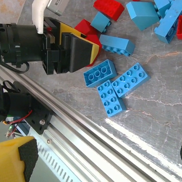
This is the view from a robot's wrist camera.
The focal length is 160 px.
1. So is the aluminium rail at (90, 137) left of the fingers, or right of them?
left
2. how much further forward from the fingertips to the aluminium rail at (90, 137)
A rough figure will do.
about 18 cm
